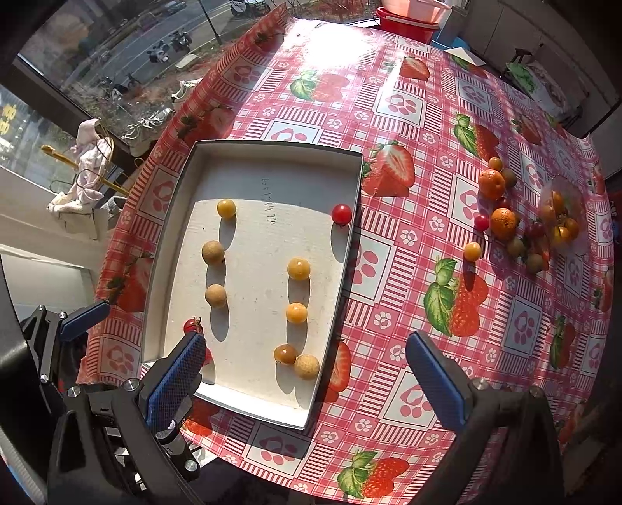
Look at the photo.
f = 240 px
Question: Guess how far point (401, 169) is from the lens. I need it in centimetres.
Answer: About 25.6 cm.

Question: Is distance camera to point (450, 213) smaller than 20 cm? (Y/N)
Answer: N.

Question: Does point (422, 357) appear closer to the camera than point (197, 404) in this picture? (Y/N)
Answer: Y.

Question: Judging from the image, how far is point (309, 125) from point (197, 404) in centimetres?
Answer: About 39.1 cm.

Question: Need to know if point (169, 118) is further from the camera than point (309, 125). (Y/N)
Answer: Y.

